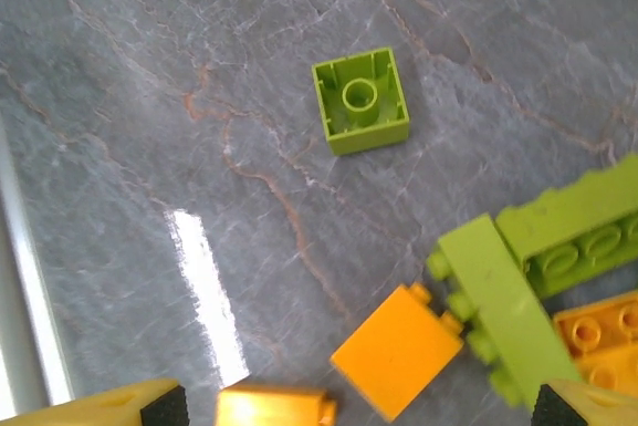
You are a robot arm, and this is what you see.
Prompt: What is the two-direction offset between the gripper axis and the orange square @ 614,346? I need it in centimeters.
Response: right 8.7 centimeters / down 2.5 centimeters

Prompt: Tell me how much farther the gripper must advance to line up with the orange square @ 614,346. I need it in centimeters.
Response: 4.7 centimeters

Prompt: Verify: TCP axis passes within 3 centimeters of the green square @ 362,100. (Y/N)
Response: N

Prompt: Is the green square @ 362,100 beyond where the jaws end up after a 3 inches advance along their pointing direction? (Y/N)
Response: Y

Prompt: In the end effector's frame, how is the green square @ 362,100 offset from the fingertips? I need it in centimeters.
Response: right 0.1 centimeters / up 4.6 centimeters / forward 11.0 centimeters

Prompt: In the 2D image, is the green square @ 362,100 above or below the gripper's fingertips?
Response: above

